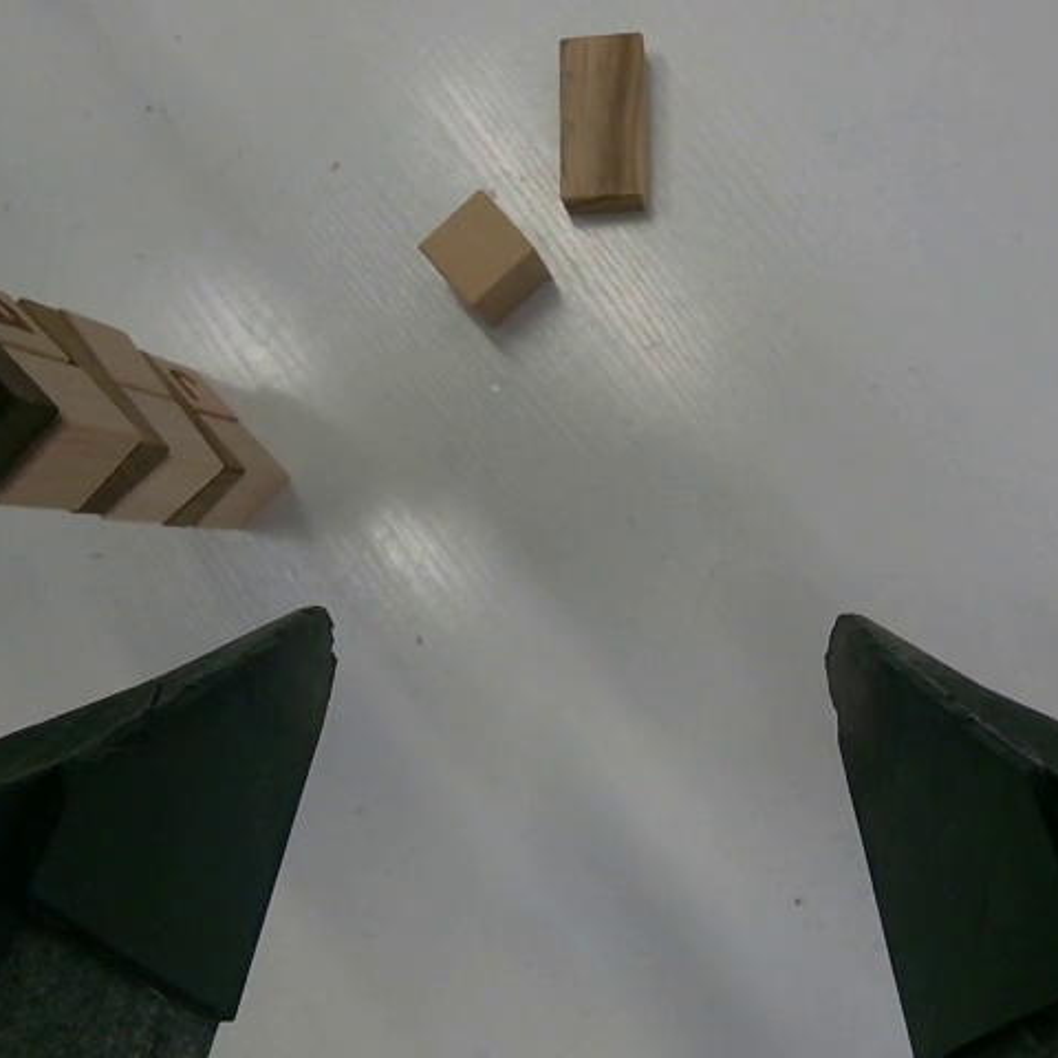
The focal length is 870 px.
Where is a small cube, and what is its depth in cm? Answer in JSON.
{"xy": [494, 270], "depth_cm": 29.2}
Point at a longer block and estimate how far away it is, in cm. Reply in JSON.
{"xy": [602, 67], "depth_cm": 30.5}
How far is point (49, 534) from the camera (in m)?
0.345
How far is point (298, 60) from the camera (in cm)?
33.6
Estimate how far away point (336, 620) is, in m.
0.327
